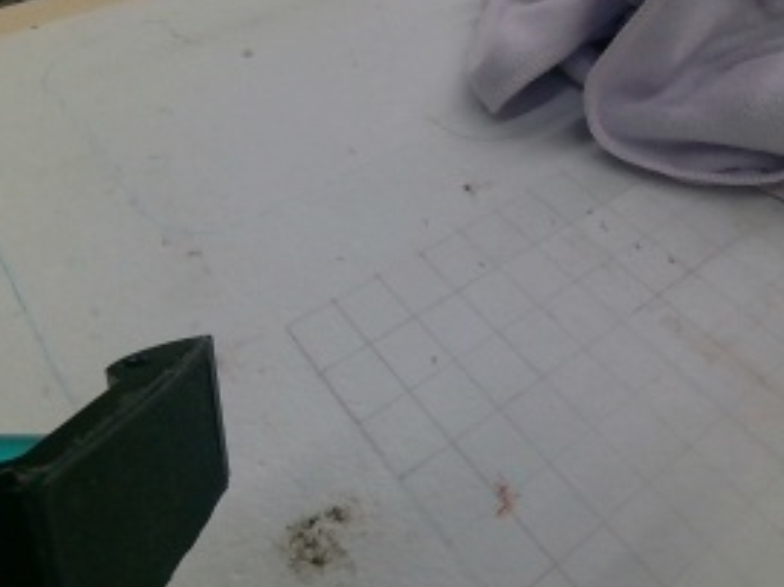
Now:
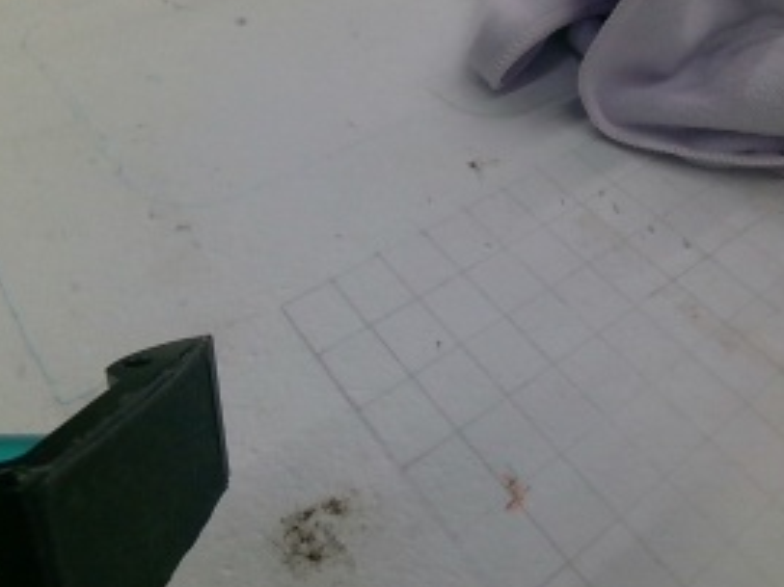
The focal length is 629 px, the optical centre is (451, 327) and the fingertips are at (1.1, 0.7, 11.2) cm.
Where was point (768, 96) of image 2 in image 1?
[755, 111]
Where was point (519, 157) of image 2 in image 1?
[511, 180]
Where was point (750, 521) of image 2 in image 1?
[728, 524]
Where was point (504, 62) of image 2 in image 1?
[509, 87]
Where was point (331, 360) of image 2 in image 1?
[333, 376]
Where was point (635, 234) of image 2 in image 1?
[622, 251]
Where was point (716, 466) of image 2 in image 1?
[696, 473]
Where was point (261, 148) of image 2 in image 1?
[267, 176]
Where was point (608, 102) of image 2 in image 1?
[608, 117]
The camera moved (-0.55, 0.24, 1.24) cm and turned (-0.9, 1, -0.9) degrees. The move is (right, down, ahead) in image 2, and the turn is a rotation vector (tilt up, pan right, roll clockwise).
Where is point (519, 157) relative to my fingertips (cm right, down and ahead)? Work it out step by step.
Match in image 1: (511, 180)
Lens distortion: small
Without the rotation = (511, 180) rotated by (0.9, -1, 0.9) degrees = (503, 171)
Parallax in x = 503 - 519 = -16 px
Pixels from centre = 503 - 451 = 52 px
Depth = (focal length * move right - pixels from centre * move ahead) / parallax = (629 * (-0.55) - 52 * 1.24) / (-16) = (-345.95 - 64.48) / (-16) = -410.43 / (-16) = 25.7 cm
Right of the camera = (x - centre x) * depth / focal length = (519 - 451) * 25.7 / 629 = 2.8 cm
Down from the camera = (y - centre y) * depth / focal length = (157 - 327) * 25.7 / 629 = -6.9 cm
Offset = (right, down, depth) - fingertips = (2.8, -6.9, 25.7) - (1.1, 0.7, 11.2) = (1.7, -7.6, 14.5) cm
Is that point where the fingertips would close? no
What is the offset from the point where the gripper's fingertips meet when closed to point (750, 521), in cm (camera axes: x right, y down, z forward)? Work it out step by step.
Match in image 1: (728, 524)
Lens distortion: small
Without the rotation = (728, 524) rotated by (0.9, -1, 0.9) degrees = (711, 516)
Parallax in x = 711 - 750 = -39 px
Pixels from centre = 711 - 451 = 260 px
Depth = (focal length * move right - pixels from centre * move ahead) / parallax = (629 * (-0.55) - 260 * 1.24) / (-39) = (-345.95 - 322.4) / (-39) = -668.35 / (-39) = 17.1 cm
Right of the camera = (x - centre x) * depth / focal length = (750 - 451) * 17.1 / 629 = 8.1 cm
Down from the camera = (y - centre y) * depth / focal length = (521 - 327) * 17.1 / 629 = 5.3 cm
Offset = (right, down, depth) - fingertips = (8.1, 5.3, 17.1) - (1.1, 0.7, 11.2) = (7.0, 4.6, 5.9) cm
Is that point where the fingertips would close? no
